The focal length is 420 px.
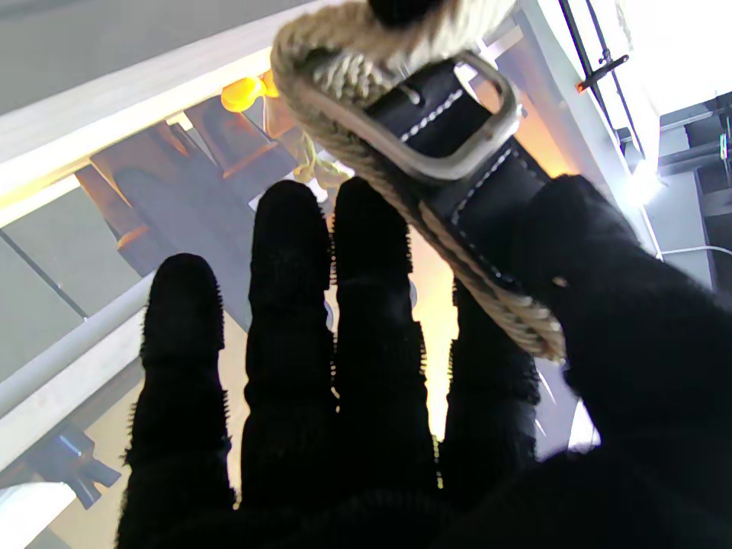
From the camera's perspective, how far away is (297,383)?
0.094 meters

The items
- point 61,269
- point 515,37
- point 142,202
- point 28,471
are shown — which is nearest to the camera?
point 28,471

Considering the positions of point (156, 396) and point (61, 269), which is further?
point (61, 269)

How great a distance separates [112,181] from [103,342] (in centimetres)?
13.2

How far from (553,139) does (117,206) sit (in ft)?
2.796

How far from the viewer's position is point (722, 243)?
3.453 metres

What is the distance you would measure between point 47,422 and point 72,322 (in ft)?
0.232

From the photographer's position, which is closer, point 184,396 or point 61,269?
point 184,396

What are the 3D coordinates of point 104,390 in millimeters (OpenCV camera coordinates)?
(-196, 87, 311)

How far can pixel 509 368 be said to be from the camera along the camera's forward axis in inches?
4.43

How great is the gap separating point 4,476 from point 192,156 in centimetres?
27.9

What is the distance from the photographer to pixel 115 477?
305mm

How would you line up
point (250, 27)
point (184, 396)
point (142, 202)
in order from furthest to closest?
point (250, 27), point (142, 202), point (184, 396)

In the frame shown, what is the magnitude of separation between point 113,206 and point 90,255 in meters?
0.045

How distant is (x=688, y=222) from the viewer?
362.6 cm

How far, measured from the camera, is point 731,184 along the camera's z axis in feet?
11.494

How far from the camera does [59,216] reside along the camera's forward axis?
31.6cm

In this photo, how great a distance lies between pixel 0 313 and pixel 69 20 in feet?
0.829

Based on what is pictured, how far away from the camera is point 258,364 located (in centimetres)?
9.7

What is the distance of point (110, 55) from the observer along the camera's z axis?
14.33 inches

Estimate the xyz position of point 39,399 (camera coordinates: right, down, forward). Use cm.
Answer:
(-22.8, 8.7, 28.7)

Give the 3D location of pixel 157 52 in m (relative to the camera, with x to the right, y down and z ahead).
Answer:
(-0.197, -0.210, 0.391)

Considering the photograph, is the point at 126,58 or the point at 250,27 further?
the point at 250,27
